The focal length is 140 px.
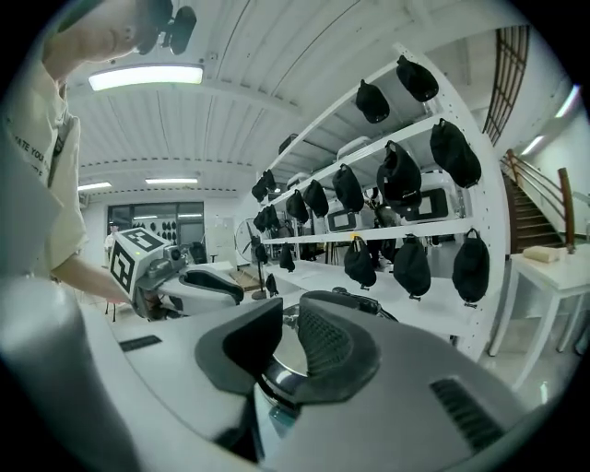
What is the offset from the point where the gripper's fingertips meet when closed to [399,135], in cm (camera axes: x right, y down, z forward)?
(47.9, -48.1, 34.1)

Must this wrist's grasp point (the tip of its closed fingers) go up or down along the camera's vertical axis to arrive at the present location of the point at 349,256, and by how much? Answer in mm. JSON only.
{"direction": "down", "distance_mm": 73}

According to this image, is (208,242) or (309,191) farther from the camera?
(208,242)

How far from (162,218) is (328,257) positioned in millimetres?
4936

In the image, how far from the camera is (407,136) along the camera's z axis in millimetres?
424

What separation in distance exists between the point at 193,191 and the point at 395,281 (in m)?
5.311

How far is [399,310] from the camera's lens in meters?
0.556

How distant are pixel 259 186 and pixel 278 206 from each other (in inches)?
15.36

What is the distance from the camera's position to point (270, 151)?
2.761m

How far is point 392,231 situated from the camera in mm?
543

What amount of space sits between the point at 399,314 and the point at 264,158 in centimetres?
345.8

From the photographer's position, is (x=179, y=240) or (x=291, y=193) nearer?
(x=291, y=193)

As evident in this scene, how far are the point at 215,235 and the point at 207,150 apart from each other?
2.501 meters

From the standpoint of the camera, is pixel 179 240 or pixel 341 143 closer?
pixel 341 143

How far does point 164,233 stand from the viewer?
11.341ft

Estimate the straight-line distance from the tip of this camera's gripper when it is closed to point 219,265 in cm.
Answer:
198.3

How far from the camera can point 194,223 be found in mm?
3942

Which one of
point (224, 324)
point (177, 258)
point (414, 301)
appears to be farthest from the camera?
point (414, 301)

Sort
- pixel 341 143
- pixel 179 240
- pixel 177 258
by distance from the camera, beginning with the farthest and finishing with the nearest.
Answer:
pixel 179 240
pixel 341 143
pixel 177 258

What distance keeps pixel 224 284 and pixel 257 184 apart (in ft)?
5.456

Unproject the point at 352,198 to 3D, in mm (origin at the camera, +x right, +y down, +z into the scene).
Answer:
(305, -169, 661)

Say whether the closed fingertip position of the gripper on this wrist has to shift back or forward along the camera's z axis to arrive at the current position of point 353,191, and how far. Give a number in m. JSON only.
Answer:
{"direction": "forward", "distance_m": 0.540}

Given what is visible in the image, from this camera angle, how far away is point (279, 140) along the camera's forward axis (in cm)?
242.2

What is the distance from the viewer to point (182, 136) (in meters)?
1.745

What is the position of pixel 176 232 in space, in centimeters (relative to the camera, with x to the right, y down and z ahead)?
(-361.2, 1.9, 362.7)

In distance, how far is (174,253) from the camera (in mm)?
176

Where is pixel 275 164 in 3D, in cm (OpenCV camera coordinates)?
(-18.8, -74.8, 144.6)
